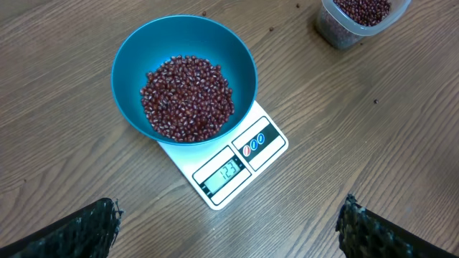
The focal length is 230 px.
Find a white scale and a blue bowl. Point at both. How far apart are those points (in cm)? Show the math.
White scale: pixel (220, 165), depth ≈ 32.7 cm
Blue bowl: pixel (176, 35), depth ≈ 31.4 cm
Gap in the image plane ≈ 18.7 cm
Depth gap = 32.7 − 31.4 = 1.3 cm
Total distance = √(gap in the image plane² + depth gap²) = √(18.7² + 1.3²) = 18.7 cm
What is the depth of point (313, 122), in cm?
38.8
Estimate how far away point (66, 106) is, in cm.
34.1
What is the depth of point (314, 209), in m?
0.348
